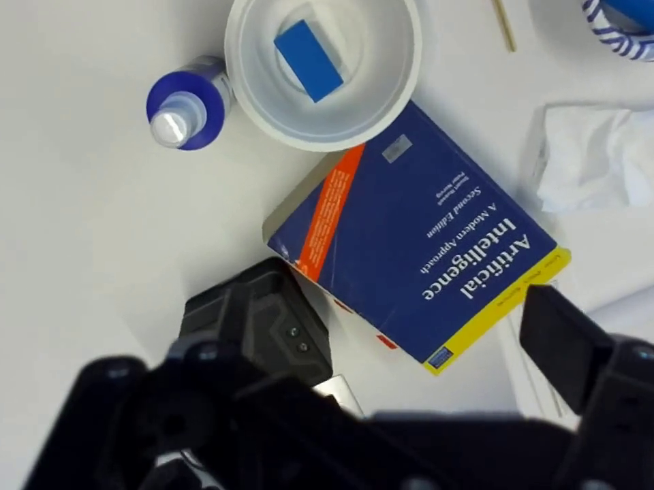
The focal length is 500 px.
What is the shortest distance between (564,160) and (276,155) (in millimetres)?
283

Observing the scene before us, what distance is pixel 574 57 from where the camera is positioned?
1.582 ft

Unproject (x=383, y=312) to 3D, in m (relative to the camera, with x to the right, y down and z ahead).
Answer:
(0.058, 0.070, 0.526)

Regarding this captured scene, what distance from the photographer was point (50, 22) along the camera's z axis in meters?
0.423

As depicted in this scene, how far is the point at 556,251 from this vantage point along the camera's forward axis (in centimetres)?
51.6

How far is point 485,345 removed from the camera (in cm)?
61.1

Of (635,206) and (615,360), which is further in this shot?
(635,206)

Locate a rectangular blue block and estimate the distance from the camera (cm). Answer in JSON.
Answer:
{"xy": [309, 61], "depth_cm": 42.8}

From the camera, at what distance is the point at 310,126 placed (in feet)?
1.454

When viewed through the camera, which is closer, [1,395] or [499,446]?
[499,446]

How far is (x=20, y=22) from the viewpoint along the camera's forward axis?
42.0cm

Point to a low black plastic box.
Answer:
(261, 327)

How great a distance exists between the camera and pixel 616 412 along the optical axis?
0.301ft

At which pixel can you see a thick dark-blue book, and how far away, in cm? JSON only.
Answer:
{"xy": [418, 224], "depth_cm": 49.0}

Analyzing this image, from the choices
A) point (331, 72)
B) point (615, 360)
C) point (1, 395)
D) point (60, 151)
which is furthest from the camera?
point (1, 395)

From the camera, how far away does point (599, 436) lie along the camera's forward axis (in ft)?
0.274

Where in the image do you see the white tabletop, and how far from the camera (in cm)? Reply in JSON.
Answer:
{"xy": [22, 224], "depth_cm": 49.6}

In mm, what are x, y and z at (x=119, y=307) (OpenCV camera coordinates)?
(-233, 70, 546)

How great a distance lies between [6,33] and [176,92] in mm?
225

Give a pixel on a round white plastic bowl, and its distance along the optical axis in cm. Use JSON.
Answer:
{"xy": [378, 102], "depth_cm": 44.1}

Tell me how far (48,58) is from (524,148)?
1.511 ft

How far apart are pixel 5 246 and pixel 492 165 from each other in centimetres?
51.1
